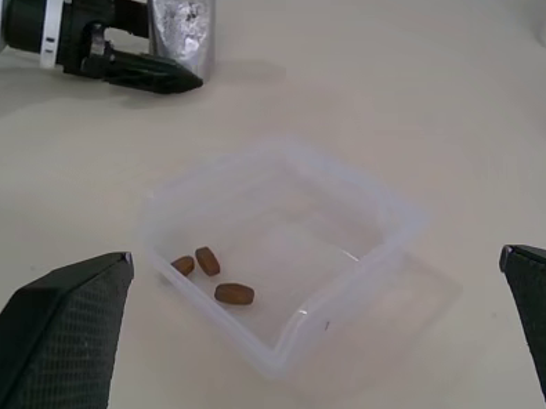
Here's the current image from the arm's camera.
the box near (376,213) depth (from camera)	323 millimeters.
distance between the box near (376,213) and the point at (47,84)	270 millimeters.
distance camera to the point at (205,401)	218 millimeters.
